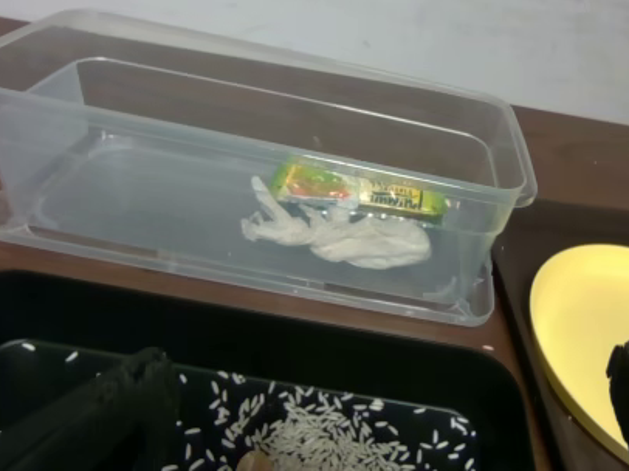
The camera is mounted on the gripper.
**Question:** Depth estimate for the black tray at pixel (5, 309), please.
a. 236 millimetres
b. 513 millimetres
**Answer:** a

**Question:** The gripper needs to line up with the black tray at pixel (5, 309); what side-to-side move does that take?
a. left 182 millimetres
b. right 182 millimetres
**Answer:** a

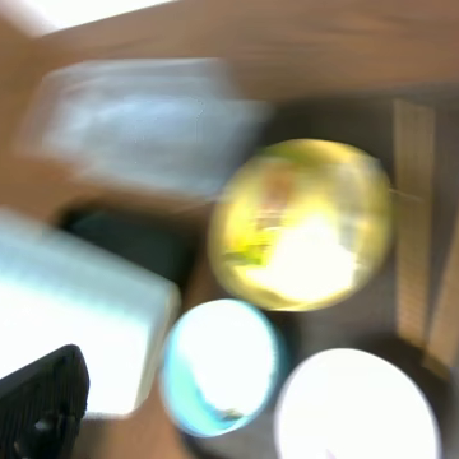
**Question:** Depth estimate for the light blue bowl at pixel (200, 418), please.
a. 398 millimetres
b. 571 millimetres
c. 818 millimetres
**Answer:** a

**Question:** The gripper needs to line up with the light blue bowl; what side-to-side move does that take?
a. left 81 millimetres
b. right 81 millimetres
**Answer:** a

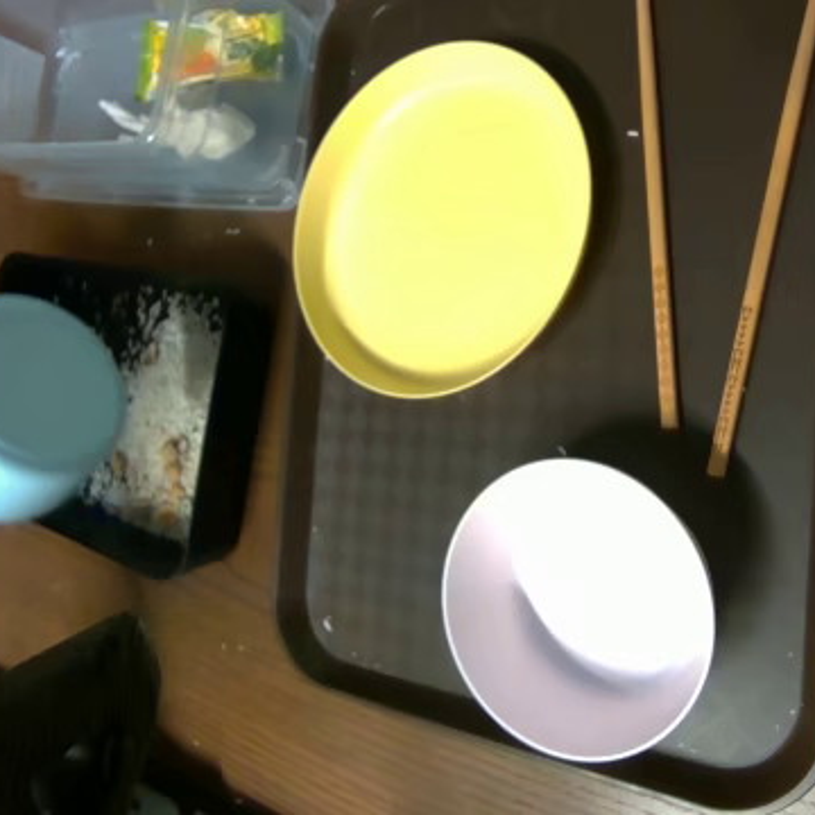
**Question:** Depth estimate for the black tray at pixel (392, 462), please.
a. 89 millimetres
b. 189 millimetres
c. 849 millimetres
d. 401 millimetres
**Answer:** d

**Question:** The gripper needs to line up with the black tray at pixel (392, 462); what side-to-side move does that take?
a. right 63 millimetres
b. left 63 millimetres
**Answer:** b

